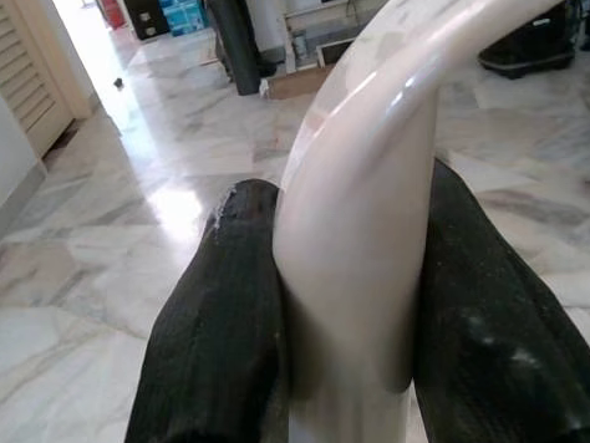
Q: Straight-line distance, the white curved grip at (367,205) to the point at (243,261)? Answer in millimetres.
A: 17 millimeters
Q: the depth at the white curved grip at (367,205)?
(1) 30 millimeters
(2) 58 millimeters
A: 2
Q: Depth estimate for the point at (361,329), please.
(1) 66 millimeters
(2) 609 millimeters
(3) 290 millimeters
(4) 138 millimeters
A: 1
Q: Checking: how far is the point at (422,349) from my camera right now?
(1) 63 millimeters
(2) 39 millimeters
A: 1
Q: What's the straight distance from the point at (422,349) over to the point at (40,442)?
(1) 2497 millimeters
(2) 5290 millimeters
(3) 1178 millimeters
(4) 11209 millimeters
A: 3
Q: What is the depth value of the point at (432,251)?
(1) 65 millimeters
(2) 109 millimeters
A: 1
